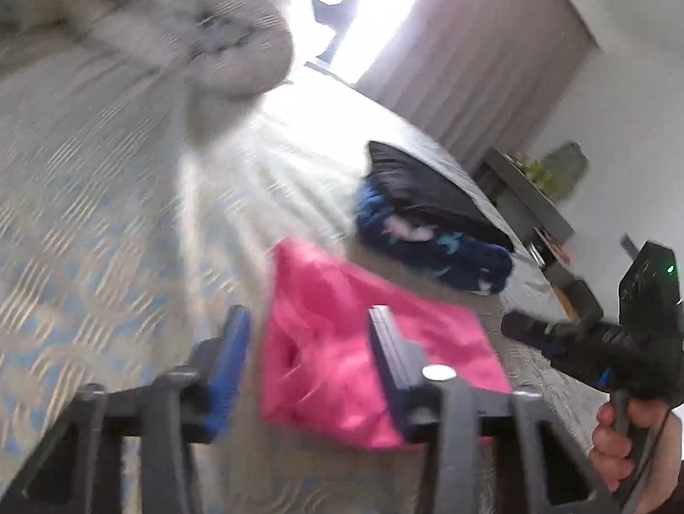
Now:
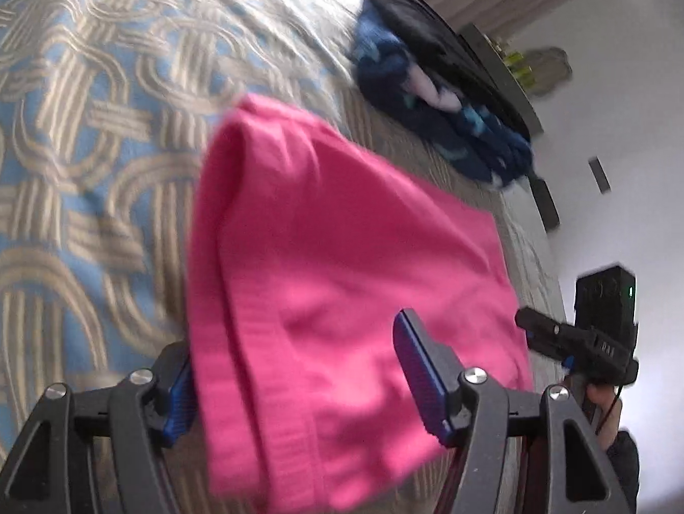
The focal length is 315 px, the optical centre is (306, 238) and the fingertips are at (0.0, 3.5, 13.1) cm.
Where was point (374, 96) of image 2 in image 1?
[368, 241]
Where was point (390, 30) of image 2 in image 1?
[378, 191]
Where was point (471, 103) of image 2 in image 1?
[446, 231]
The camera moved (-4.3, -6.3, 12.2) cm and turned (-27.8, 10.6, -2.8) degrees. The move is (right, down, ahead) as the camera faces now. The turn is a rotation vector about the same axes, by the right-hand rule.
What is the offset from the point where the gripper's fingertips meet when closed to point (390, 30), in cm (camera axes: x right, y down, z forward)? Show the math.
Match in image 1: (378, 191)
Lens distortion: too large to triangulate
Depth ≈ 22.9 cm
Right of the camera ≈ 7.4 cm
Down from the camera ≈ -18.5 cm
Offset = (right, down, depth) - fingertips = (7.4, -18.5, 22.9) - (0.0, 3.5, 13.1) = (7.4, -22.0, 9.8) cm
Between the fingers? no
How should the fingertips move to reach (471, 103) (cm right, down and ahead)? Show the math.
Match in image 1: (446, 231)
Lens distortion: too large to triangulate
Depth ≈ 25.2 cm
Right of the camera ≈ 15.8 cm
Down from the camera ≈ -12.9 cm
Offset = (right, down, depth) - fingertips = (15.8, -12.9, 25.2) - (0.0, 3.5, 13.1) = (15.8, -16.4, 12.1) cm
Between the fingers? no
